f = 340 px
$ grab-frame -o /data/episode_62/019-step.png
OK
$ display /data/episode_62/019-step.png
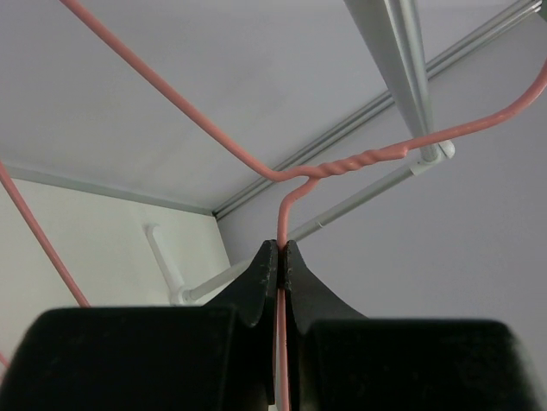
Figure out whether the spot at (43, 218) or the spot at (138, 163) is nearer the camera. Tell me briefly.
The spot at (43, 218) is the nearer one.
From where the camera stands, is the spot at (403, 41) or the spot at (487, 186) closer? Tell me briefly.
The spot at (403, 41).
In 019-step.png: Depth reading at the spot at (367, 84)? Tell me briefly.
79cm.
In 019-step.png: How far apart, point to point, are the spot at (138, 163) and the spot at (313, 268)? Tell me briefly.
~50cm
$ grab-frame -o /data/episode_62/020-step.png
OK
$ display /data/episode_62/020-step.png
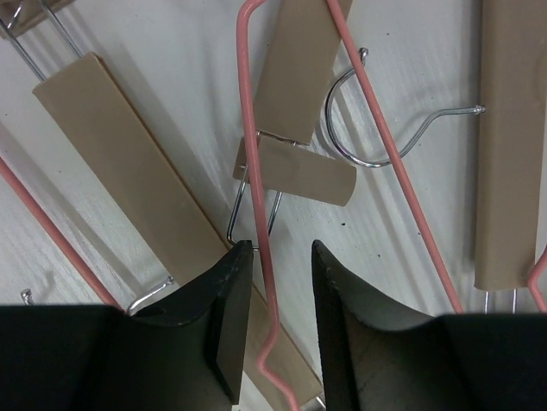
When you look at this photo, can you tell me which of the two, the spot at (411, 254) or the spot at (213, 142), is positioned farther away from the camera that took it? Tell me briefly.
That's the spot at (411, 254).
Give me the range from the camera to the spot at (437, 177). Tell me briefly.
Approximately 17cm.
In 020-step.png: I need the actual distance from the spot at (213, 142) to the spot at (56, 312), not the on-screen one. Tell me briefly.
It comes to 13cm.
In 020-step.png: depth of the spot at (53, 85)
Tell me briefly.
Its depth is about 13cm.
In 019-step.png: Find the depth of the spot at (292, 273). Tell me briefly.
The spot at (292, 273) sits about 10cm away.
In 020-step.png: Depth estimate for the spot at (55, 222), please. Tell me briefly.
It's 15cm away.
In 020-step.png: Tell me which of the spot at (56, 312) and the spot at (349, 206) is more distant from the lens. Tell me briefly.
The more distant is the spot at (349, 206).
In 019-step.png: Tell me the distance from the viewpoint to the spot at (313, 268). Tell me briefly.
The camera is 89cm from the spot at (313, 268).
